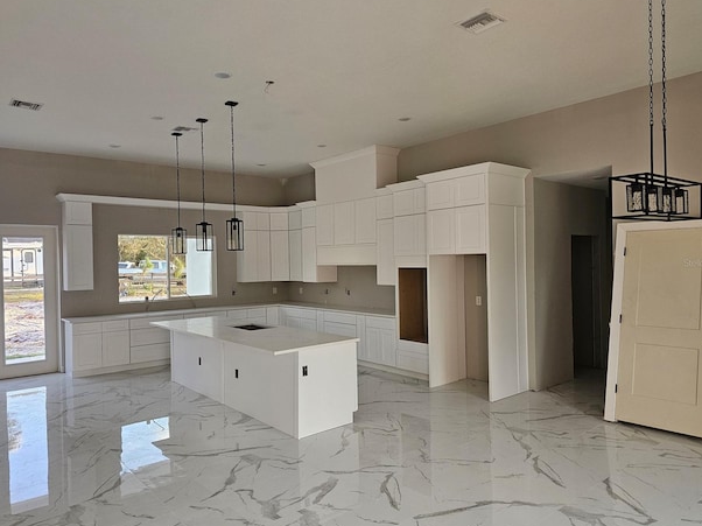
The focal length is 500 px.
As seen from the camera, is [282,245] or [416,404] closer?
[416,404]

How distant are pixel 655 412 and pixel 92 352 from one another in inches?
270

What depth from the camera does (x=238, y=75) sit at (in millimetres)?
4395

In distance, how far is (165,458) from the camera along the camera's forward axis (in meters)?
4.11

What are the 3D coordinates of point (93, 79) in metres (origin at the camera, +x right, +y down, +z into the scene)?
(-2.27, -1.61, 4.46)

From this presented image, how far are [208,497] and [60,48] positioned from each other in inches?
136

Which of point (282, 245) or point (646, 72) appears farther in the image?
point (282, 245)

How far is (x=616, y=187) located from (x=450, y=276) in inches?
84.9

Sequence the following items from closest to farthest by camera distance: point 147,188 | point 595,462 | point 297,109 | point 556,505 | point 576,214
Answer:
point 556,505, point 595,462, point 297,109, point 576,214, point 147,188

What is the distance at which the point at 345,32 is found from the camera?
11.8ft

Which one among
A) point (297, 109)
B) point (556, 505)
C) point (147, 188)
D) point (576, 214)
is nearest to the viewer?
point (556, 505)

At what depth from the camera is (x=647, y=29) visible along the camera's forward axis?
3653 mm

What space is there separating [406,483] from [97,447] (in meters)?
2.73

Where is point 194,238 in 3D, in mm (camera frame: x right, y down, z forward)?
(-2707, -424, 8722)

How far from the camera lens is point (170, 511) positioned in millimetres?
3243

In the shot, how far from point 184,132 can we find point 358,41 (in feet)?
10.9

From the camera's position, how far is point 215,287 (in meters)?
8.88

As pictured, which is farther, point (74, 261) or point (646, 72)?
point (74, 261)

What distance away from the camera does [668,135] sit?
4677 mm

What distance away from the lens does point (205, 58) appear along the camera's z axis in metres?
4.04

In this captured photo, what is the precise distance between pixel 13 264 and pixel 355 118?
524cm

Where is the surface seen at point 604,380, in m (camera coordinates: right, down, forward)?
(3.21, 1.49, 6.36)

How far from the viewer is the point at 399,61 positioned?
4.15 metres
